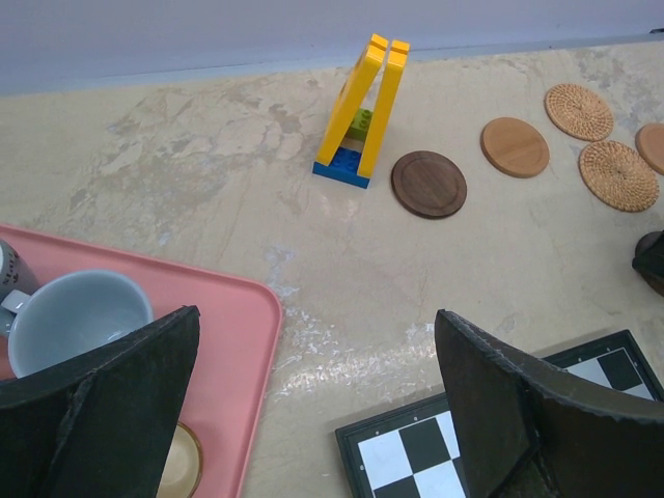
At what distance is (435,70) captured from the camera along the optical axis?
552 millimetres

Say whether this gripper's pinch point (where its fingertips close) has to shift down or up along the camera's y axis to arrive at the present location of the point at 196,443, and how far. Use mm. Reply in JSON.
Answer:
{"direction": "down", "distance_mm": 109}

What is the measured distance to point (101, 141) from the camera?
43.3cm

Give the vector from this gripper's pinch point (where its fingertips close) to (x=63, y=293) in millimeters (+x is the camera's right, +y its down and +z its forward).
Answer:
(-184, 4, 131)

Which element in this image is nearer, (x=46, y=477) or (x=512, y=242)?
(x=46, y=477)

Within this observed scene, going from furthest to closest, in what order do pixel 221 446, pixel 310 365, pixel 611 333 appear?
1. pixel 611 333
2. pixel 310 365
3. pixel 221 446

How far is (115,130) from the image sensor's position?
1.447 ft

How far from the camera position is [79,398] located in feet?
0.257

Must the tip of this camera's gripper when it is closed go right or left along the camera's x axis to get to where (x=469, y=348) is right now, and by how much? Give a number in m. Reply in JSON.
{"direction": "right", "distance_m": 0.044}

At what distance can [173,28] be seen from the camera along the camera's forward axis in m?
0.463

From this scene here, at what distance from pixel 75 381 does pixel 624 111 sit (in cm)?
71.5

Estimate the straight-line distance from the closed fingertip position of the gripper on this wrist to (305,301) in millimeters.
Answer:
248

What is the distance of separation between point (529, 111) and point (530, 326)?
304mm

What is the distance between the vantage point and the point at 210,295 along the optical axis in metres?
0.379

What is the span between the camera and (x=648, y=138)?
1.819 feet

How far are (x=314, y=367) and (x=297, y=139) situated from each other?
0.259 m

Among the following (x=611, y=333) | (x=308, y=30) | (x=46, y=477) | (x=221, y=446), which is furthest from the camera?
(x=308, y=30)

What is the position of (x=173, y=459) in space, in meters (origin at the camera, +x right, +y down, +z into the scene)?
(-0.115, 0.144, 0.278)

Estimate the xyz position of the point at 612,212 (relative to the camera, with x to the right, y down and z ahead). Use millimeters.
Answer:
(339, -50, 496)

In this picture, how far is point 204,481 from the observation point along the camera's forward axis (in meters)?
0.319

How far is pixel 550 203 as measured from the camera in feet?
1.595

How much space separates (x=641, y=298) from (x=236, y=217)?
0.458 metres

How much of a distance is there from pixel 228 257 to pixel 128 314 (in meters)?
0.114

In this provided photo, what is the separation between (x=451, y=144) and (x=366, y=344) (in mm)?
275

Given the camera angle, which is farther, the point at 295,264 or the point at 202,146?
the point at 202,146

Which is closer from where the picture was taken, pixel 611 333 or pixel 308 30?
pixel 611 333

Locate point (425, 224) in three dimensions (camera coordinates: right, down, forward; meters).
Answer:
(0.097, -0.031, 0.449)
